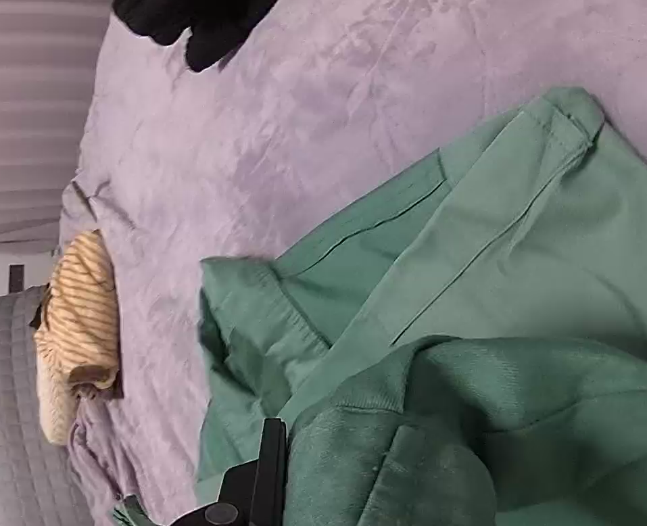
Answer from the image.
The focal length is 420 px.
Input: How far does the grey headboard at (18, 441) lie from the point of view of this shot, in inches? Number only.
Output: 41.9
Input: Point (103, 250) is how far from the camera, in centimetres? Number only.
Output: 76.2
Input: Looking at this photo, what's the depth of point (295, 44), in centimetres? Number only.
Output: 24.3
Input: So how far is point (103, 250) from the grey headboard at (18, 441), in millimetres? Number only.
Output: 942
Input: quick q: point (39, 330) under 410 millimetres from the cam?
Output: no
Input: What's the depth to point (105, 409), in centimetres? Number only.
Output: 87.9
